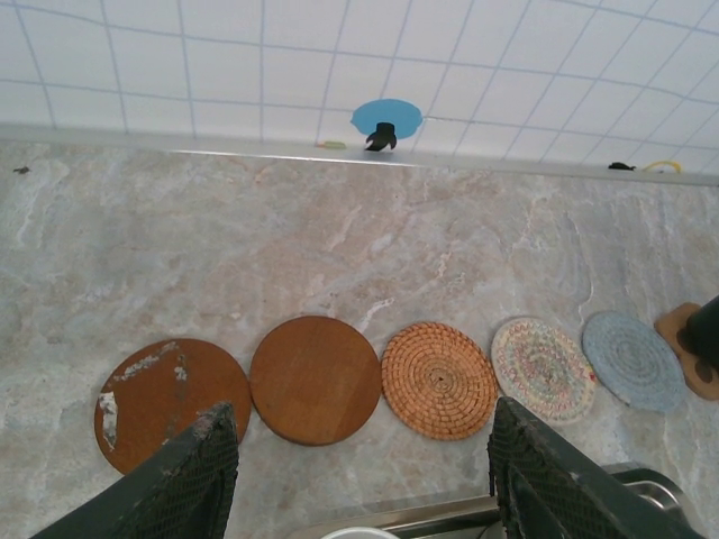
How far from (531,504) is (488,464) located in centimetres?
31.5

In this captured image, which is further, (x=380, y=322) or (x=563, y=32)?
(x=563, y=32)

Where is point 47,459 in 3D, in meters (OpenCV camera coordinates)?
(-0.214, 0.130, 0.300)

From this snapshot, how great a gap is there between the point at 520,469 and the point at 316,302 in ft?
1.127

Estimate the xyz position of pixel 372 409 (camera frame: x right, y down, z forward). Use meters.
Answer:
(0.011, 0.111, 0.355)

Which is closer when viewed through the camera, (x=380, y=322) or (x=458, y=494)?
(x=458, y=494)

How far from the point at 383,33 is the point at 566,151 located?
0.337 m

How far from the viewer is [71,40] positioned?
424 mm

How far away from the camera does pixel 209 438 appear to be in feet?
0.255

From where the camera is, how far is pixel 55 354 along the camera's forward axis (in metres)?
0.341

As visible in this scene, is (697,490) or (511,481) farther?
(697,490)

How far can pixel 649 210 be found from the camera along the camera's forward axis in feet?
1.977

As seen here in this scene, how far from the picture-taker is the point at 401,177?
537mm

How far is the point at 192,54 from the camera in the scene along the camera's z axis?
451 millimetres

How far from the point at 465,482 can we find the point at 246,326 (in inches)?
8.75

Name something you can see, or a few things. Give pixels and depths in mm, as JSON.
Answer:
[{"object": "cup", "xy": [708, 335], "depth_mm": 440}]

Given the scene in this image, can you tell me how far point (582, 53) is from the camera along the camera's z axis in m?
0.510

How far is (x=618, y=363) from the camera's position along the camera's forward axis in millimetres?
436
